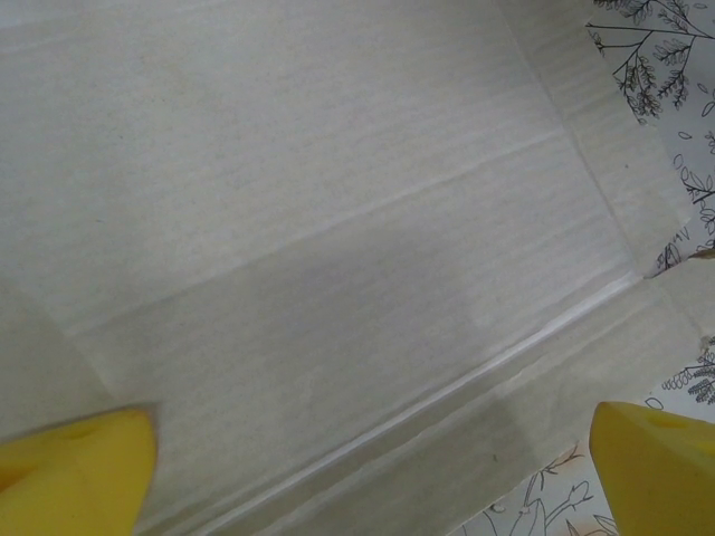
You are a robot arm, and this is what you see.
[INFO] depth reading for the whitish creased card at x=335, y=223: 4.6 inches
[INFO] depth reading for point x=315, y=111: 4.8 inches
[INFO] depth reading for point x=615, y=96: 5.9 inches
[INFO] depth reading for point x=578, y=140: 5.6 inches
[INFO] depth reading for point x=178, y=408: 3.9 inches
[INFO] depth reading for point x=159, y=103: 4.4 inches
